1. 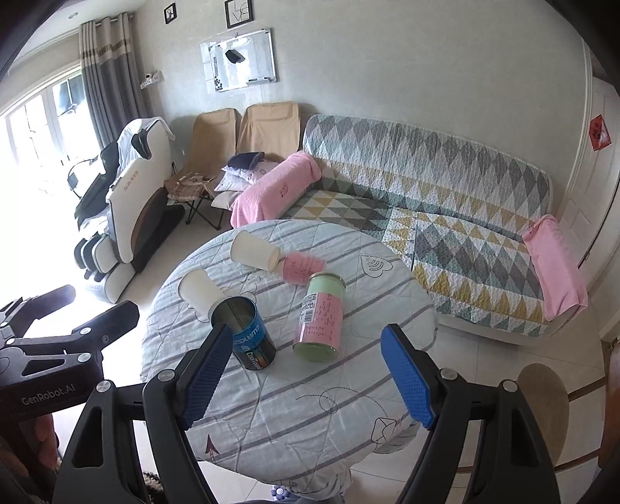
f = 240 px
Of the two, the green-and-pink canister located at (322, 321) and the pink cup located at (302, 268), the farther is the pink cup.
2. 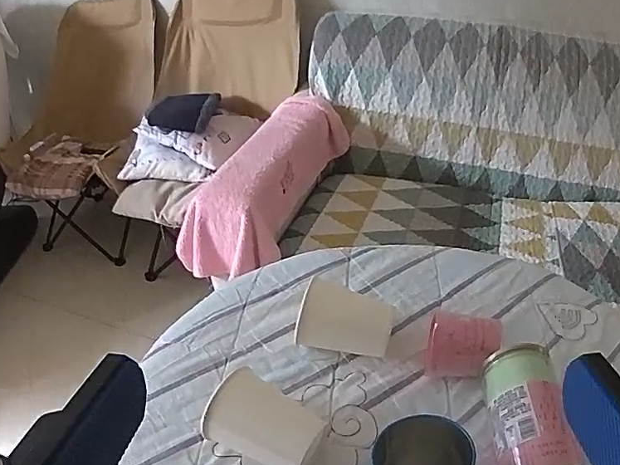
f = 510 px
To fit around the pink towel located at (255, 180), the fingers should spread 8.3 in.
